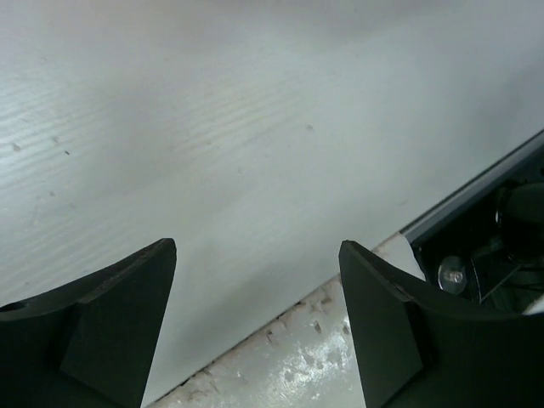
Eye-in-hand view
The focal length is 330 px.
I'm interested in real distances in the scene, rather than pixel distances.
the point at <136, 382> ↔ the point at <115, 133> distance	5 inches
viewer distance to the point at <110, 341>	4 inches
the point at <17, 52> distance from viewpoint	6 inches
